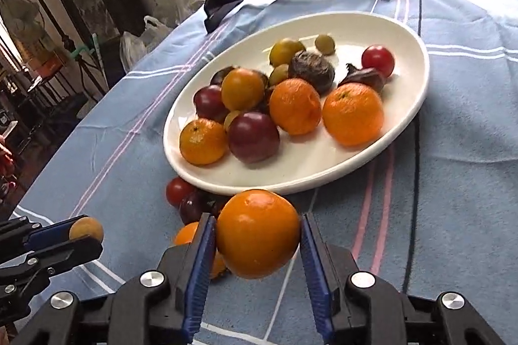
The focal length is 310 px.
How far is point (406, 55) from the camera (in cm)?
24.7
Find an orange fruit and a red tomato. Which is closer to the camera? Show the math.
Orange fruit: at (258, 226), depth ~ 10.4 cm
Red tomato: at (376, 56), depth ~ 24.7 cm
Comparison: 10.4 < 24.7
Closer: orange fruit
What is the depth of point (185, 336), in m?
0.06
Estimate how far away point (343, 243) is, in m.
0.18
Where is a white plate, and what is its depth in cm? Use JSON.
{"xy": [307, 161], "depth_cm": 23.0}
